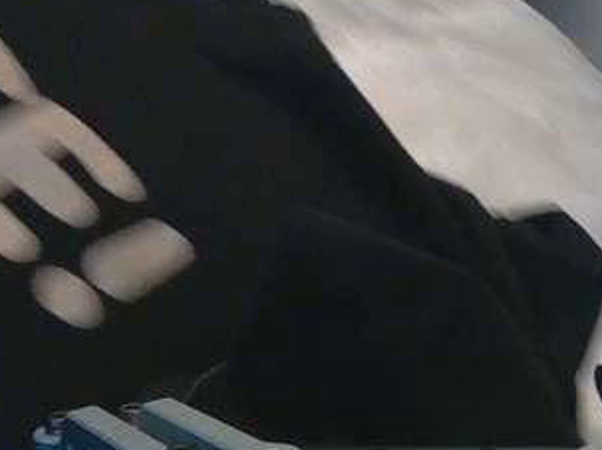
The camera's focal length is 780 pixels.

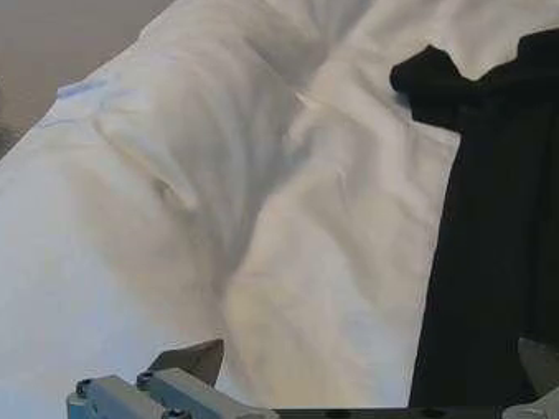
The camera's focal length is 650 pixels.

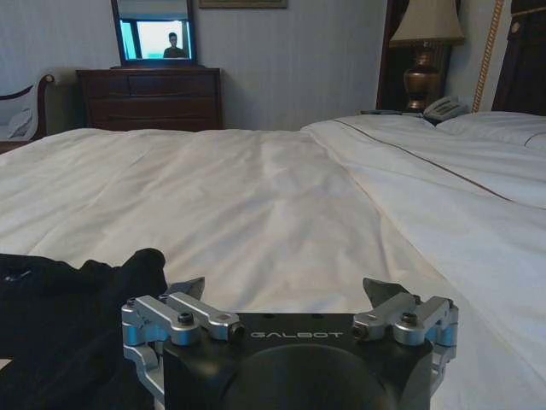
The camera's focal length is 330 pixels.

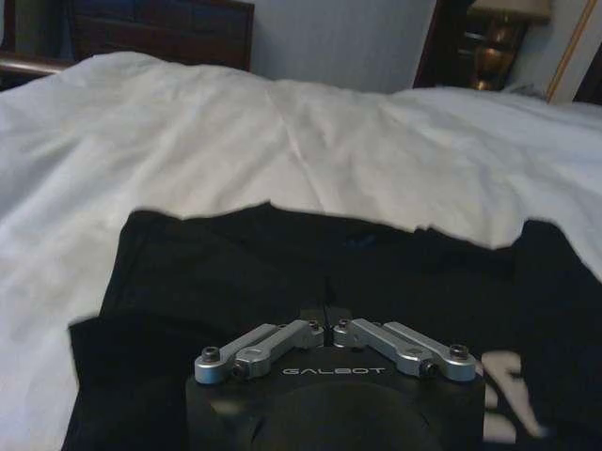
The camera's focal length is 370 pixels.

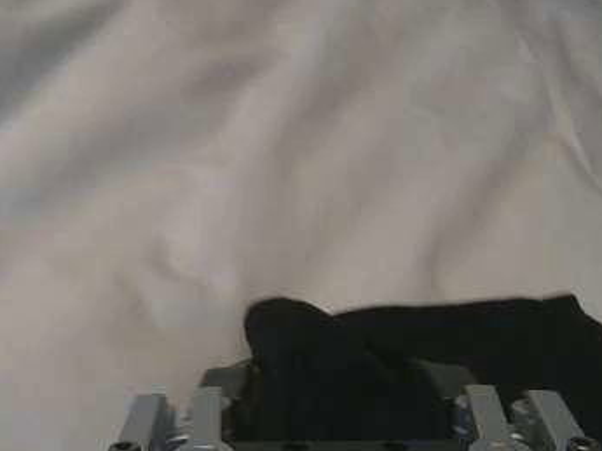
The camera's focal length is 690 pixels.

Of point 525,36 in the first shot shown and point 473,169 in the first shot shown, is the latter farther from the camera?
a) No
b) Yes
a) No
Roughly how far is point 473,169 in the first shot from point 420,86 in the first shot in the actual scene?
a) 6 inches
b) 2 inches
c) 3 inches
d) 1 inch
c) 3 inches
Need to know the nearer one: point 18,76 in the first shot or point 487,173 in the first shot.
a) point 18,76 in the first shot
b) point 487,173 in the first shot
a) point 18,76 in the first shot
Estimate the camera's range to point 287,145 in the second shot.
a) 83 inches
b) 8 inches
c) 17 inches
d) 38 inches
c) 17 inches
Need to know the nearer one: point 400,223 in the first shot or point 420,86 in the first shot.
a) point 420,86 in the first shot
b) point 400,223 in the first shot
b) point 400,223 in the first shot
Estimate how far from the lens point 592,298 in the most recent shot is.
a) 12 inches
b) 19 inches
a) 12 inches
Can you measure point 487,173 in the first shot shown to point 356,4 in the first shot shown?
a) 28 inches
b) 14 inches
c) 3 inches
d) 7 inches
d) 7 inches
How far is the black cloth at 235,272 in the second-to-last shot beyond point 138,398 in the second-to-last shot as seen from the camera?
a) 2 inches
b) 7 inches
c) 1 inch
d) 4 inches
d) 4 inches
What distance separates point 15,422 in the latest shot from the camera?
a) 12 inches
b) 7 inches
b) 7 inches
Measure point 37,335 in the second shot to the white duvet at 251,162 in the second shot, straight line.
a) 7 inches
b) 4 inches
a) 7 inches
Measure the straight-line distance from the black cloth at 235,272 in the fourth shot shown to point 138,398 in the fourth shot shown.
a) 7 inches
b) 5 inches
b) 5 inches
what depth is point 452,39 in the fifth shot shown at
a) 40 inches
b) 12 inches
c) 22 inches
c) 22 inches
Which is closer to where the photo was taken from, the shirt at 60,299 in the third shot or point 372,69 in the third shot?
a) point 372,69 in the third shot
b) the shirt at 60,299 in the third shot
b) the shirt at 60,299 in the third shot
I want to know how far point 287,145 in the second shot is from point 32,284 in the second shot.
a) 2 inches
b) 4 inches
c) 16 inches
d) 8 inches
d) 8 inches
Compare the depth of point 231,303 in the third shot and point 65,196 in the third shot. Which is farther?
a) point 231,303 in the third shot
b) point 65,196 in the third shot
b) point 65,196 in the third shot
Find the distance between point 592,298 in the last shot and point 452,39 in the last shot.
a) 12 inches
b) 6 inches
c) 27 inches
a) 12 inches
